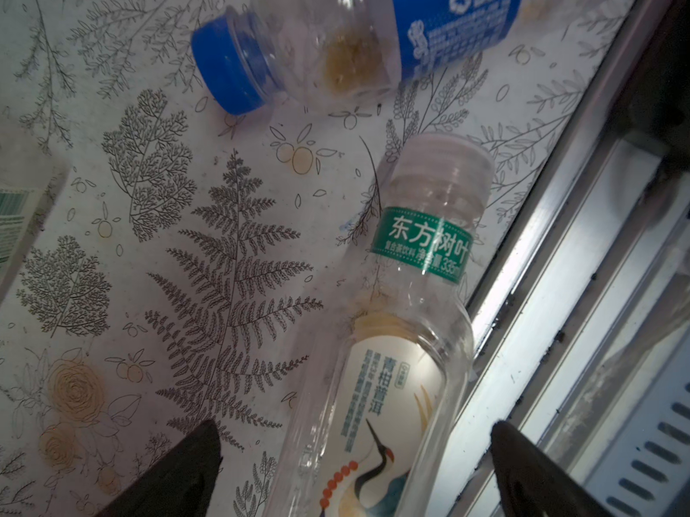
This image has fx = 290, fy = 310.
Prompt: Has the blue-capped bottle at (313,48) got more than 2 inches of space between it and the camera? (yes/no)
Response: yes

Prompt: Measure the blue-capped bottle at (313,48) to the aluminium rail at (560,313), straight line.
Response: I get 6.3 inches.

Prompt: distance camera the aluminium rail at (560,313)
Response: Roughly 5.5 inches.

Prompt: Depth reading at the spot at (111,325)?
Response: Looks like 7.1 inches.

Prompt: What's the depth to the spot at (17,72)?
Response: Somewhere near 6.9 inches.

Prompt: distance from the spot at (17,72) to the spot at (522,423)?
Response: approx 13.0 inches

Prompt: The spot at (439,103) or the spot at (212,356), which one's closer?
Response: Looks like the spot at (439,103).

